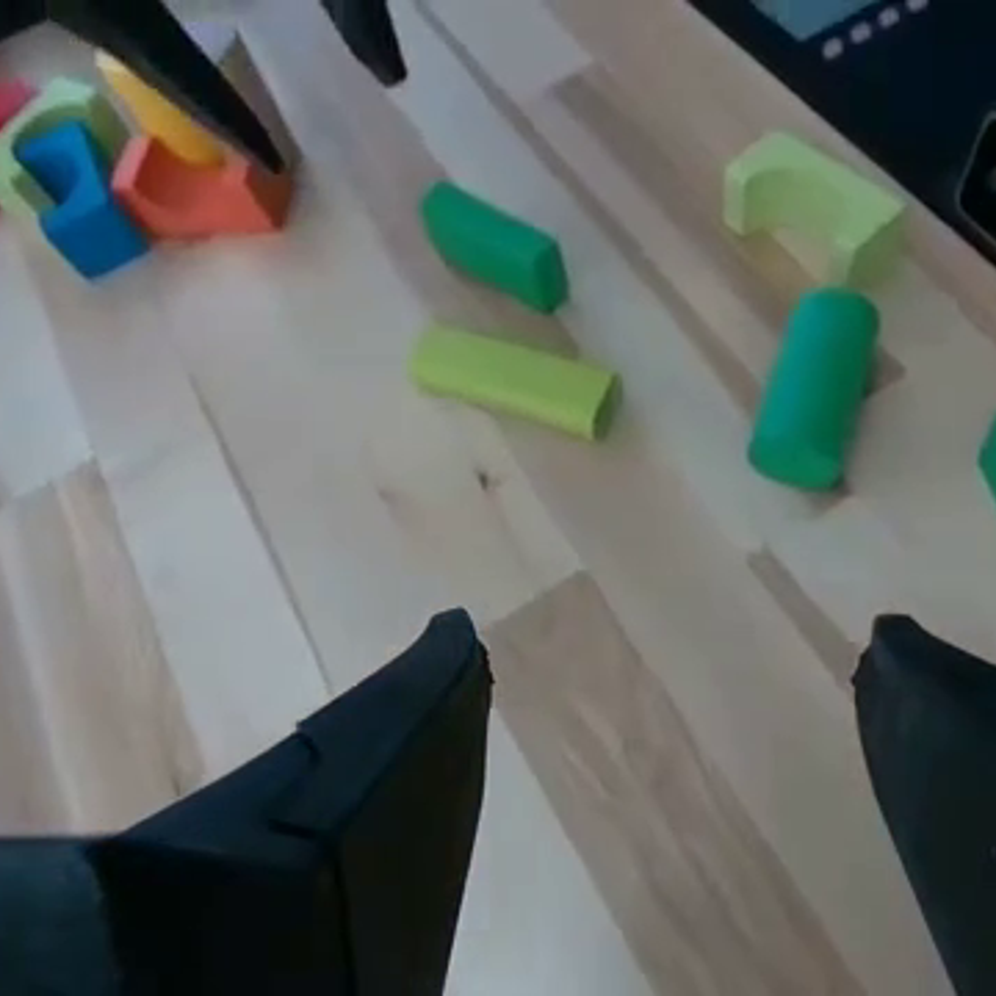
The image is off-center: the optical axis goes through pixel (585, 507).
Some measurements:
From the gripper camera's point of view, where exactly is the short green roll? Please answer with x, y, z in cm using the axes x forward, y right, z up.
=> 32.1, -3.1, 9.4
